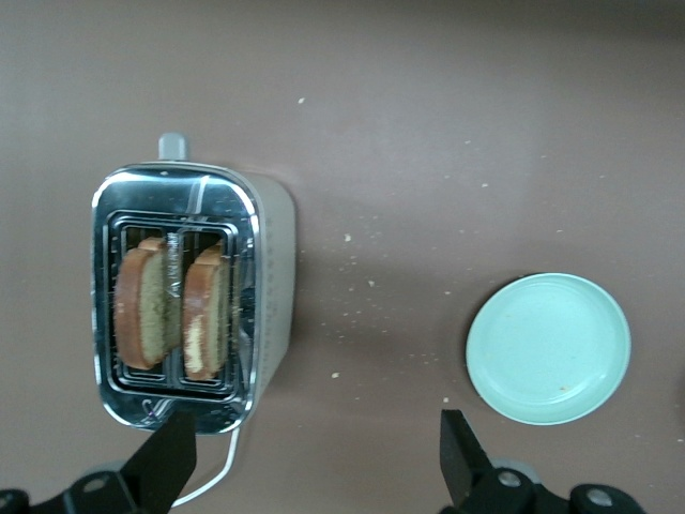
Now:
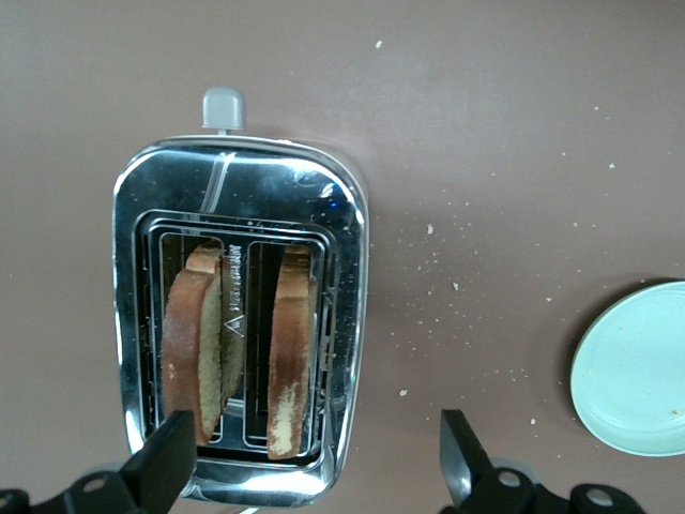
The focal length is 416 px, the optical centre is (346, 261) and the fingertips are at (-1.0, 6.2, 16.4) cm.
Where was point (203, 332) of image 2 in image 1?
[144, 286]
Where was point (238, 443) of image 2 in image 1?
[176, 381]
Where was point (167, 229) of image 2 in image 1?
[128, 223]
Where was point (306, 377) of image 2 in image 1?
[208, 313]
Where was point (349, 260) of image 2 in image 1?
[246, 241]
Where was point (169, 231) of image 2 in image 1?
[129, 225]
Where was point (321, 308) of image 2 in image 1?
[232, 277]
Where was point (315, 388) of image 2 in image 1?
[229, 335]
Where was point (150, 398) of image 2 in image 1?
[114, 348]
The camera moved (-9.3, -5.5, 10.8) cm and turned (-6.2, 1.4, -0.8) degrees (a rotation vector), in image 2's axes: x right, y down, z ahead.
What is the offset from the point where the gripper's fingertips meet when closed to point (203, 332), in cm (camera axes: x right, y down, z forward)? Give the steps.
Match in image 1: (144, 286)
Lens distortion: small
Without the rotation = (144, 286) rotated by (6.2, -1.4, 0.8) degrees = (131, 238)
Disparity in y = 238 - 332 = -94 px
Pixels from centre = 238 - 261 = -23 px
Depth = (focal length * move down - pixels from centre * move ahead) / disparity = (416 * (-5.5) - (-23) * 10.8) / (-94) = (-2288 - (-248.4)) / (-94) = -2039.6 / (-94) = 21.7 cm
Right of the camera = (x - centre x) * depth / focal length = (203 - 346) * 21.7 / 416 = -7.5 cm
Down from the camera = (y - centre y) * depth / focal length = (332 - 261) * 21.7 / 416 = 3.7 cm
From the fingertips = (right, down, depth) - fingertips = (-7.5, 3.7, 21.7) - (-1.0, 6.2, 16.4) = (-6.5, -2.5, 5.3) cm
Between the fingers? no
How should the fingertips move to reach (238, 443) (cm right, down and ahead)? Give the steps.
Match in image 1: (176, 381)
Lens distortion: small
Without the rotation = (176, 381) rotated by (6.2, -1.4, 0.8) degrees = (167, 332)
Disparity in y = 332 - 443 = -111 px
Pixels from centre = 332 - 261 = 71 px
Depth = (focal length * move down - pixels from centre * move ahead) / disparity = (416 * (-5.5) - 71 * 10.8) / (-111) = (-2288 - 766.8) / (-111) = -3054.8 / (-111) = 27.5 cm
Right of the camera = (x - centre x) * depth / focal length = (238 - 346) * 27.5 / 416 = -7.1 cm
Down from the camera = (y - centre y) * depth / focal length = (443 - 261) * 27.5 / 416 = 12.0 cm
From the fingertips = (right, down, depth) - fingertips = (-7.1, 12.0, 27.5) - (-1.0, 6.2, 16.4) = (-6.1, 5.8, 11.1) cm
Between the fingers? no
